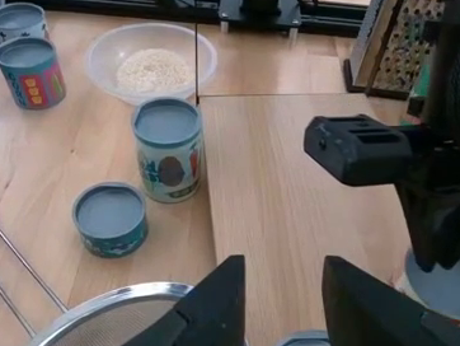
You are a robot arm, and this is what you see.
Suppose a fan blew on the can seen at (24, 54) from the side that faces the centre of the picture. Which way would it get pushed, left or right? Left
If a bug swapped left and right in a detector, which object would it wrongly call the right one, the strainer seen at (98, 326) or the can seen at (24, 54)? The can
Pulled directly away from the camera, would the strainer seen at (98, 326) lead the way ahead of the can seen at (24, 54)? No
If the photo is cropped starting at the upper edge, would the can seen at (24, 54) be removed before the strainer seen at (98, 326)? Yes
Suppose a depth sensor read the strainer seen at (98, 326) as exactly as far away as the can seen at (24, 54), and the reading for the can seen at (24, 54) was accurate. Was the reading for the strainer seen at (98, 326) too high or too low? Too high
